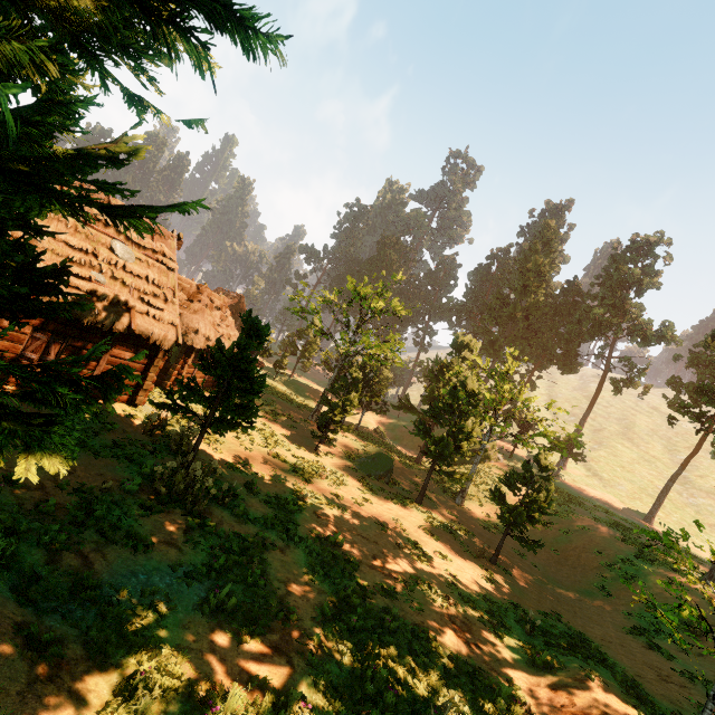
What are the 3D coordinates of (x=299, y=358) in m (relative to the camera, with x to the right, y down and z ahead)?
(-7.70, 0.07, 47.88)

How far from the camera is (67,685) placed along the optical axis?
4.70 m

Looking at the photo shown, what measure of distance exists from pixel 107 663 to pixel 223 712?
6.36 feet

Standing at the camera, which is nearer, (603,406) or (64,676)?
(64,676)

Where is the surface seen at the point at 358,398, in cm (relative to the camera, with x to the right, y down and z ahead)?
(4, 308, 2698)

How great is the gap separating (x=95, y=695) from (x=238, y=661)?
7.90 ft

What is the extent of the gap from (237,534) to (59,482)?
4.75 meters

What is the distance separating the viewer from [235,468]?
1509 centimetres

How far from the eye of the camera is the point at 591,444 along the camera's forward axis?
5944cm

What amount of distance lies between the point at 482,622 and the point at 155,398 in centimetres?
1732

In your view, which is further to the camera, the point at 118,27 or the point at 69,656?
the point at 69,656

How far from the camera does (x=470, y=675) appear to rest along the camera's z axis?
9117mm

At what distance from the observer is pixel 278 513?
1290cm

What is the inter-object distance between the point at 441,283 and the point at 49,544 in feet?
215

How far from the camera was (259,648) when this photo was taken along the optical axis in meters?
7.04

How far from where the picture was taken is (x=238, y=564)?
360 inches

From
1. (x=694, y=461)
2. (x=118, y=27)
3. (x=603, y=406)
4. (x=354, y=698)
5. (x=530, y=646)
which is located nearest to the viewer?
(x=118, y=27)

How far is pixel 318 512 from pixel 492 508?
1845cm

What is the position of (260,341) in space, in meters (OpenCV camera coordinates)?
(-3.64, -0.61, 13.48)

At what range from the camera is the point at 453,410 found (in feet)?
74.0

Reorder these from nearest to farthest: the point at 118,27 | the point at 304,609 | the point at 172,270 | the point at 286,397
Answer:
the point at 118,27 < the point at 304,609 < the point at 172,270 < the point at 286,397

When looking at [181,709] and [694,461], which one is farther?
[694,461]

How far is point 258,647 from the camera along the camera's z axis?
23.1 feet
